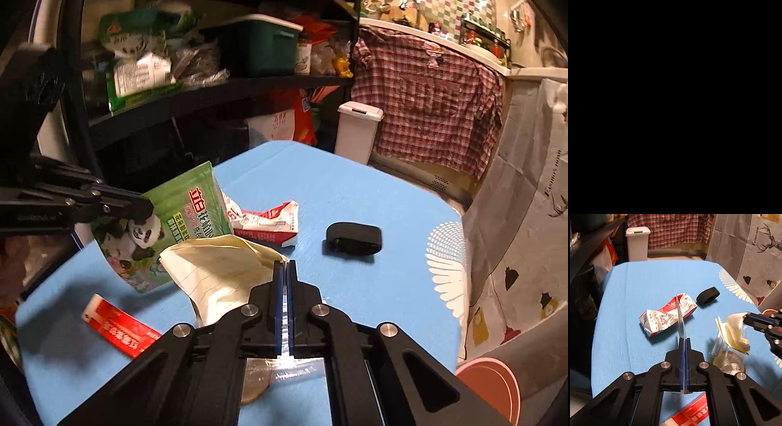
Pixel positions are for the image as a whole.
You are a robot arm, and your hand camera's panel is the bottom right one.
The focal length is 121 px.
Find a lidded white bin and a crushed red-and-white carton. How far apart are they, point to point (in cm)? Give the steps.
Lidded white bin: at (638, 242), depth ≈ 76.6 cm
Crushed red-and-white carton: at (665, 316), depth ≈ 24.1 cm
Offset in the image plane ≈ 62.5 cm
Depth offset = 76.6 - 24.1 = 52.5 cm
Total distance = √(offset in the image plane² + depth offset²) = √(62.5² + 52.5²) = 81.6 cm
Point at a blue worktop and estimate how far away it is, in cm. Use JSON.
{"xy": [646, 285], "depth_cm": 33.4}
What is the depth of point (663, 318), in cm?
23.6
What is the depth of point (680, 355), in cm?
9.2
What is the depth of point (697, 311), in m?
0.303
